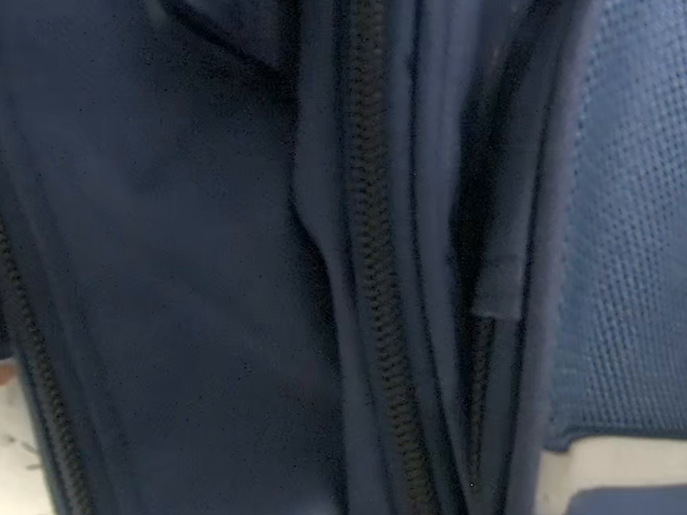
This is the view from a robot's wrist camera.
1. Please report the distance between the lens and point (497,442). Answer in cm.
8.1
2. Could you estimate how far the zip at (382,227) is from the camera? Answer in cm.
9.0
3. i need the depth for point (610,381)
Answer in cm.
9.2
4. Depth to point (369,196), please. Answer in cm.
9.0
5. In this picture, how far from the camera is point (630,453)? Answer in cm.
9.5
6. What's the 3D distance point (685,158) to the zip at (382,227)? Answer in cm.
5.8
